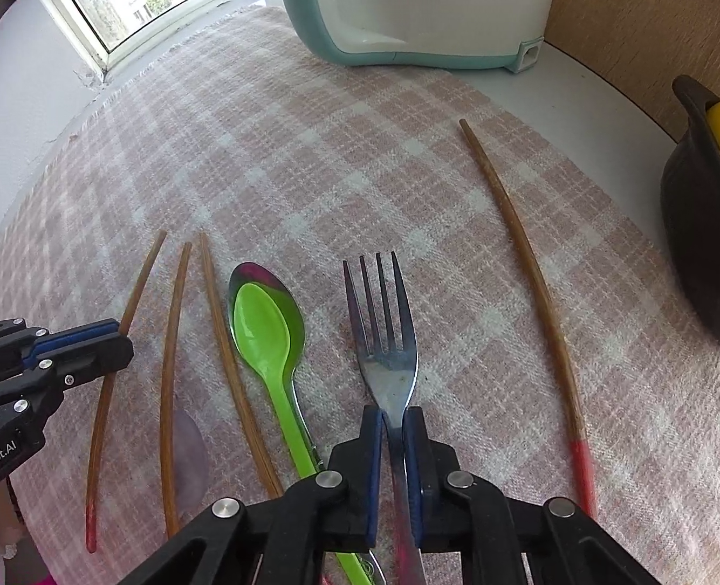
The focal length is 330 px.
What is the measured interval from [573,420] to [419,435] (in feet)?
0.236

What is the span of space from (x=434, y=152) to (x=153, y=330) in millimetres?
182

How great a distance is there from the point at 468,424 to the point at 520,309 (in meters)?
0.055

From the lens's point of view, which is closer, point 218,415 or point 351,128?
point 218,415

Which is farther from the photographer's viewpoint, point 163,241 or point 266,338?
point 163,241

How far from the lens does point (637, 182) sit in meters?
0.151

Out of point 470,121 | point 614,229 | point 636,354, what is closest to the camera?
point 636,354

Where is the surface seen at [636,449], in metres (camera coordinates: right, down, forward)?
(0.131, 0.071, 0.103)

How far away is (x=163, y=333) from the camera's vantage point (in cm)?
15.7

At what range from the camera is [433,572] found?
0.102m

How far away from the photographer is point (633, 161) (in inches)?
6.18

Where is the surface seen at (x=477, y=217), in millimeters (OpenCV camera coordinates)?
(56, -37, 152)

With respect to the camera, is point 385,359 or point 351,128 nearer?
point 385,359

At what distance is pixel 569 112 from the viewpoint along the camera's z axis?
17.5 centimetres

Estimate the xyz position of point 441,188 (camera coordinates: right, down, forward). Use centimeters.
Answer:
(4.1, -5.3, 16.0)

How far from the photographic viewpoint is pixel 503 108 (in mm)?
178

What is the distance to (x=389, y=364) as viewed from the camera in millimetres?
133

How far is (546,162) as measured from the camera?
159mm

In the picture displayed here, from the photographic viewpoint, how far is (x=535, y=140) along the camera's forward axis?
16.5 centimetres

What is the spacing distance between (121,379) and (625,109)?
1.343 ft

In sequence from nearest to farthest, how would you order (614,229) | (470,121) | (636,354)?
(636,354) < (614,229) < (470,121)

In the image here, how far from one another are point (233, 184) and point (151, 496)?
184 mm

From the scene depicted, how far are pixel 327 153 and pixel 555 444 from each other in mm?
187
